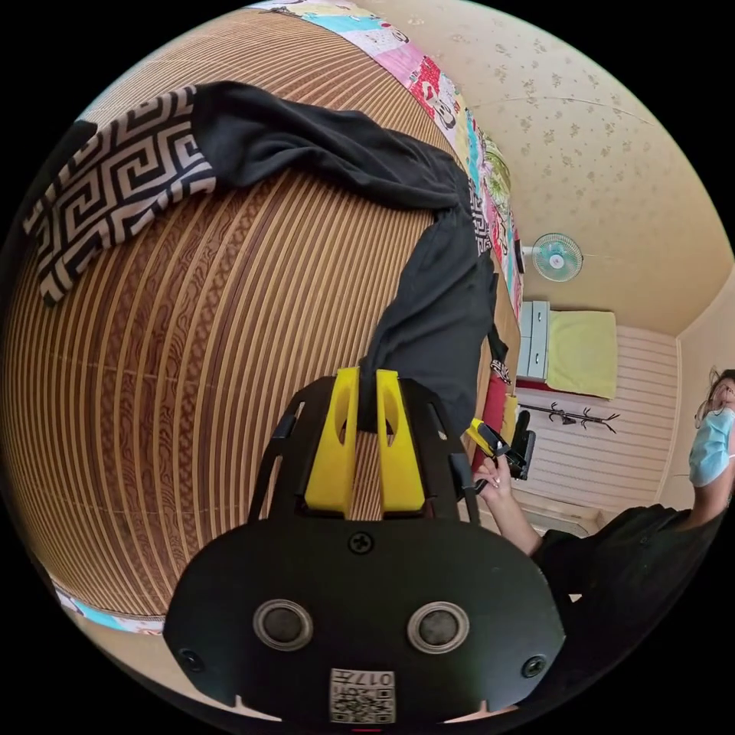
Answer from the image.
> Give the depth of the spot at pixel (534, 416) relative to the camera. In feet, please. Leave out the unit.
7.2
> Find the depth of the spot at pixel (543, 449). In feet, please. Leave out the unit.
6.8
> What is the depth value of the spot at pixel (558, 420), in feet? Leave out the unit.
6.6
